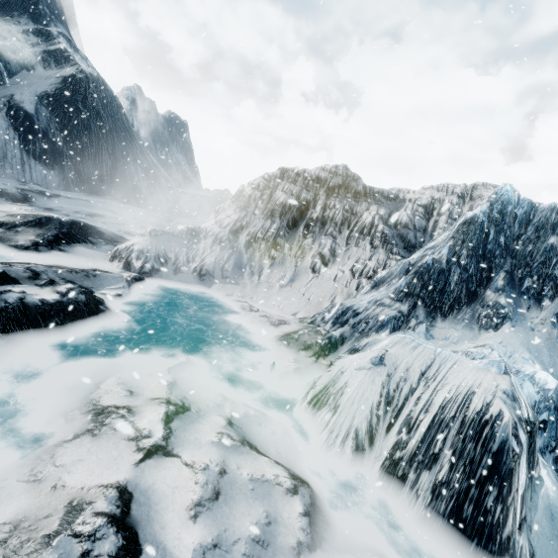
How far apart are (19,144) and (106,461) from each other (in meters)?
27.9

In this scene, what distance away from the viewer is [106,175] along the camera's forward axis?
2645cm

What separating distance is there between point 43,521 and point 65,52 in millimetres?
41280

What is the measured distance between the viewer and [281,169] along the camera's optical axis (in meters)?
13.1

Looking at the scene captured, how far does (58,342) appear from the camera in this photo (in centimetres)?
503

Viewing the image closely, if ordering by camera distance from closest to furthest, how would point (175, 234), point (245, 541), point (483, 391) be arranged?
1. point (245, 541)
2. point (483, 391)
3. point (175, 234)

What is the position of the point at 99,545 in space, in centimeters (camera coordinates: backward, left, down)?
(-213, 124, 183)

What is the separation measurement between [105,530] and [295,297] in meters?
8.04

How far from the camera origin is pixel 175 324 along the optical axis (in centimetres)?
723

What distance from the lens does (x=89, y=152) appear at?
25.7 metres

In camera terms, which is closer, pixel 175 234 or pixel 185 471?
pixel 185 471

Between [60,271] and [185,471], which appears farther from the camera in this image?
[60,271]

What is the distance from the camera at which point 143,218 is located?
2019cm

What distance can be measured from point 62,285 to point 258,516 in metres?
5.35

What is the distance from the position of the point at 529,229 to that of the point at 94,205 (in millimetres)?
22624

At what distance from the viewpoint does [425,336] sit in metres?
7.01

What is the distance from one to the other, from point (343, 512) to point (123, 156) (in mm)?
31976

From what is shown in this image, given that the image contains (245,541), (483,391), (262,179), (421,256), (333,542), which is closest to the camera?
(245,541)

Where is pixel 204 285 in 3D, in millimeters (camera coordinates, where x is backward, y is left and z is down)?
(-9765, 2330, 197)

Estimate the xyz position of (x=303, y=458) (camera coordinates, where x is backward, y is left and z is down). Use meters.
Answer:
(-3.97, -0.30, 2.25)

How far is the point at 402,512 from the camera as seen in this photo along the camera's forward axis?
3.62 m

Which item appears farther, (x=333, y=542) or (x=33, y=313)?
(x=33, y=313)

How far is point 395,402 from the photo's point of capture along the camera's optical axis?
4486 mm
